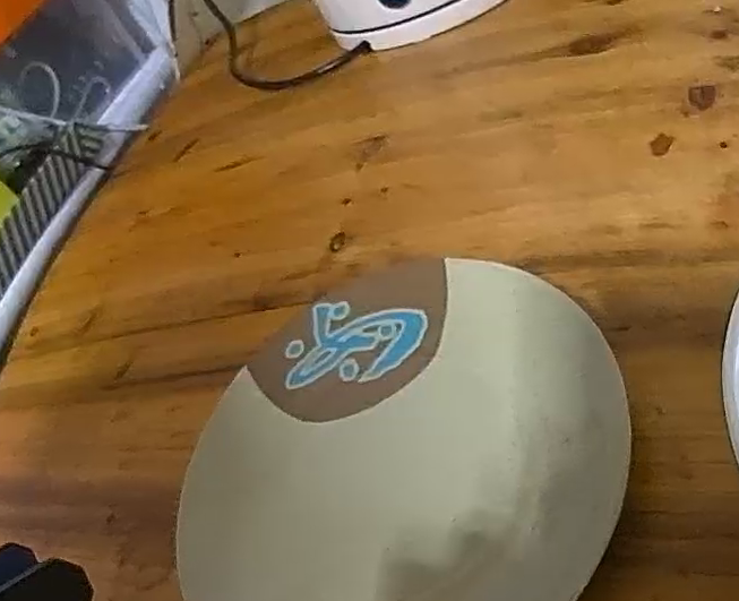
Pixel (36, 5) has a depth from the camera of 23.0 inches.
The depth of pixel (113, 110) exceeds that of pixel (318, 541) by 17.9 inches.
Pixel (67, 537) is more remote from the camera than pixel (278, 524) by 2.9 inches.
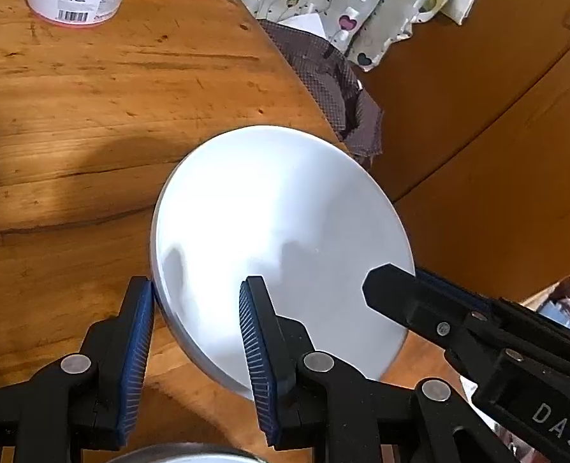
Pixel (211, 242) has a depth from the camera of 5.9 inches.
The depth of pixel (150, 8) exceeds that of pixel (105, 169) by 3.9 inches.
Pixel (113, 293) is more remote from the camera than pixel (379, 307) by 1.7 inches.
